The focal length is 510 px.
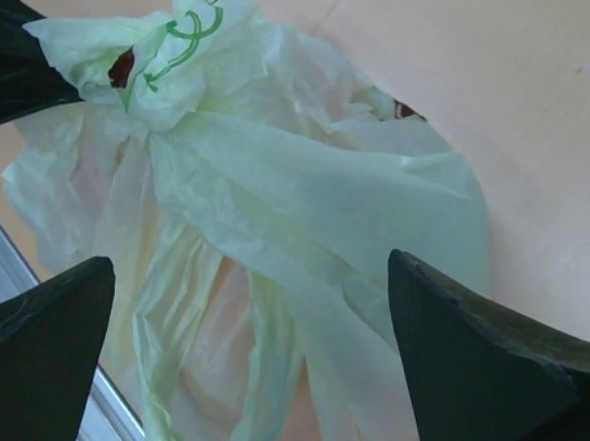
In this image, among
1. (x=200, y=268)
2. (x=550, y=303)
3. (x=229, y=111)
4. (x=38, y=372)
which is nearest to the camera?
(x=38, y=372)

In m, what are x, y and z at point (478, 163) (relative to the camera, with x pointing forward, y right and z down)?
(0.283, 0.100, -0.032)

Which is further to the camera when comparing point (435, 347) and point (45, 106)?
point (45, 106)

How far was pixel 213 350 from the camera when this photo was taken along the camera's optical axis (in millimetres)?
212

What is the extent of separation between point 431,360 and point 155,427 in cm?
12.5

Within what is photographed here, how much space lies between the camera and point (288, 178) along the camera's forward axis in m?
0.179

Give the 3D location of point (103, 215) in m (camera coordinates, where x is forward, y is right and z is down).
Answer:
(0.255, -0.097, -0.002)

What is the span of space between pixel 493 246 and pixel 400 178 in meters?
0.110

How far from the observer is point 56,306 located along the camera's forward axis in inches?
4.20

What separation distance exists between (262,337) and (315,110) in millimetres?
87

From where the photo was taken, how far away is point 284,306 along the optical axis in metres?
0.189

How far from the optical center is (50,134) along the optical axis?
24.4cm

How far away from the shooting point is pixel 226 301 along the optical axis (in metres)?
0.214

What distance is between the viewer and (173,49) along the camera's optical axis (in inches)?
6.24

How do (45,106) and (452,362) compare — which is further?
(45,106)

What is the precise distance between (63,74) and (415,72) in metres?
0.196

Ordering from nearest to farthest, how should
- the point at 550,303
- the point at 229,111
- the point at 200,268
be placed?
the point at 229,111
the point at 200,268
the point at 550,303

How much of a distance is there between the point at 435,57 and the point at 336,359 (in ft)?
0.630

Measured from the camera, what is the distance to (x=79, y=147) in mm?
246

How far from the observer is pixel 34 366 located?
3.82 inches

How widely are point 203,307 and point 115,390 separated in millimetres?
176

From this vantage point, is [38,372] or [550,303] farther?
[550,303]

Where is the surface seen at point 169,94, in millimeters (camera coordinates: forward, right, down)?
(160, -40, -40)
